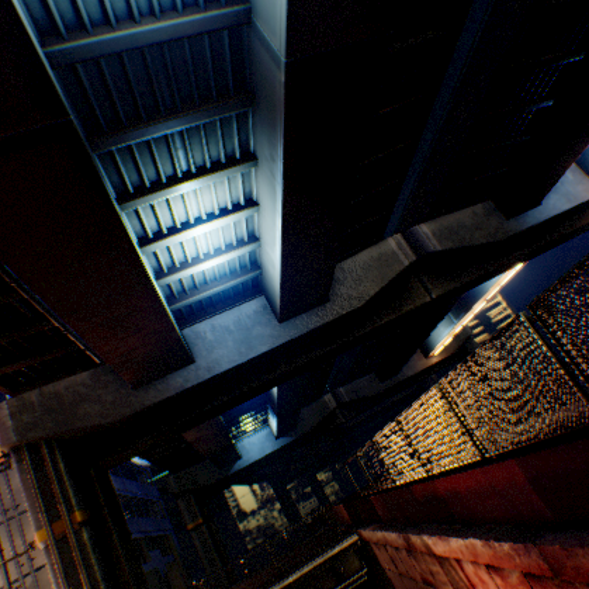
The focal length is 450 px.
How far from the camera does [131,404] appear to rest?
15246 millimetres

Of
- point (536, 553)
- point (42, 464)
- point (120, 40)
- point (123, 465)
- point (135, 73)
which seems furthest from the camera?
point (123, 465)

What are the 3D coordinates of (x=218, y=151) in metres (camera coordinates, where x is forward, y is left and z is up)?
(10.70, 1.70, 3.27)

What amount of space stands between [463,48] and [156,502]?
134ft

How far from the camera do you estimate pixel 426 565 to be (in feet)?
32.2

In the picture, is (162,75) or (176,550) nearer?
(162,75)

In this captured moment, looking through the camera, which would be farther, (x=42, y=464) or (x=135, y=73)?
(x=42, y=464)

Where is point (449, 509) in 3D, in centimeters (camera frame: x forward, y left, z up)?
(774, -281, -389)

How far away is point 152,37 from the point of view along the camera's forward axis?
24.7 ft

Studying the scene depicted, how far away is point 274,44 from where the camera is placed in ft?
24.8

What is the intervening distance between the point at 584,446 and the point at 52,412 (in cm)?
1543

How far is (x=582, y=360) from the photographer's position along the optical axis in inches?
153

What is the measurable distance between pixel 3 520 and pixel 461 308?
105 feet

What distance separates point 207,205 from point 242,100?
343 centimetres

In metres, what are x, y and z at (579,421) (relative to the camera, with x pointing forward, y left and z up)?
(4.01, -2.72, -1.21)

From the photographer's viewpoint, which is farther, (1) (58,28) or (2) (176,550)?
(2) (176,550)

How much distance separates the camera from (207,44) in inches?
327

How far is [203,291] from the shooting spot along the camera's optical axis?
1521 cm

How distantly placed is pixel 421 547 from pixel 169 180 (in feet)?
31.8

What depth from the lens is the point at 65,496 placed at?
14.2 meters

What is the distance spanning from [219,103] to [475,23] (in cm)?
862

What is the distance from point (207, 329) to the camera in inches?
652

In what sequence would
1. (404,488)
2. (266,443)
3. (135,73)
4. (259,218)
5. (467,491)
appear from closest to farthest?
(467,491) < (135,73) < (404,488) < (259,218) < (266,443)
